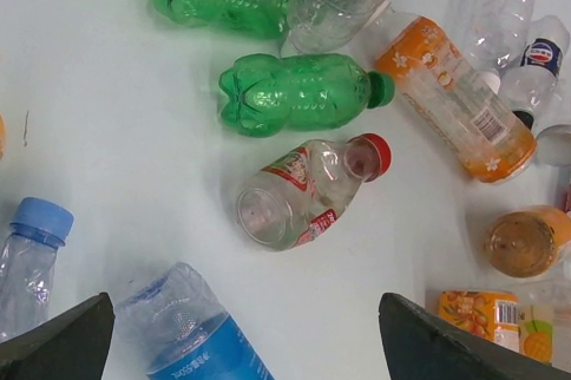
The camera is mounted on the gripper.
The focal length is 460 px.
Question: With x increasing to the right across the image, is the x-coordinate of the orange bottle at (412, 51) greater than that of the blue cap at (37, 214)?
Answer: Yes

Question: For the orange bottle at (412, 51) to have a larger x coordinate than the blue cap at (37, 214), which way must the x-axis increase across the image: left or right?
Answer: Right

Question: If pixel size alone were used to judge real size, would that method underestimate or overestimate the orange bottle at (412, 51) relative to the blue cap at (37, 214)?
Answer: Underestimate

